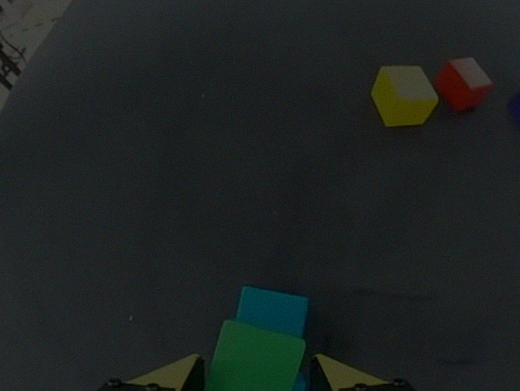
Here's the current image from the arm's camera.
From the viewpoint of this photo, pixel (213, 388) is 0.091 meters away.
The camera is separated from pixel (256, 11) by 0.241 meters.
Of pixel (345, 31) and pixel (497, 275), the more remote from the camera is pixel (345, 31).
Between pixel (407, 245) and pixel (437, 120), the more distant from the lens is pixel (437, 120).
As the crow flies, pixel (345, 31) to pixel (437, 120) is 0.104 meters.
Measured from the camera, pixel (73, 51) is 0.248 meters away.
